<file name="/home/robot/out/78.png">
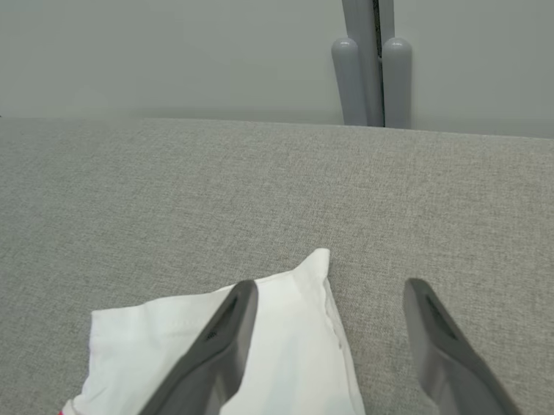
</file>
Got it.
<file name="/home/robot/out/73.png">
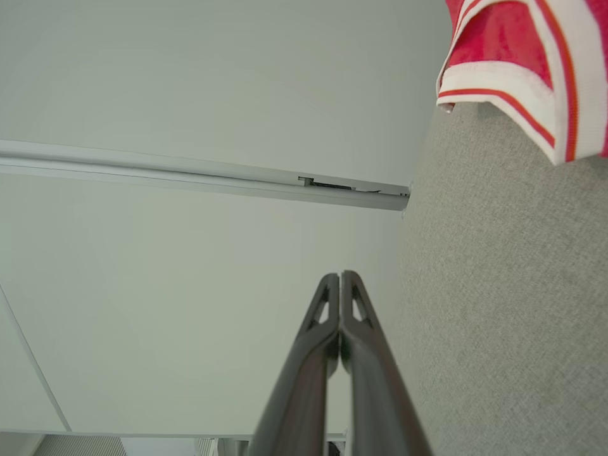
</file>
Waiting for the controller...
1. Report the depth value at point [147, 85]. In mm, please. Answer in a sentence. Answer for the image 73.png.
The z-distance from the camera to point [147, 85] is 625 millimeters.
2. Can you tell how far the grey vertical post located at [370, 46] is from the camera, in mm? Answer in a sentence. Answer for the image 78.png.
Measured from the camera, the grey vertical post located at [370, 46] is 491 millimeters away.
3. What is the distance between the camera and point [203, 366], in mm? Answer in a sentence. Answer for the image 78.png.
Relative to the camera, point [203, 366] sits at a depth of 74 millimeters.
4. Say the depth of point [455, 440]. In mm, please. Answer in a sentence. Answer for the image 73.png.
The distance from the camera to point [455, 440] comes out to 232 millimeters.
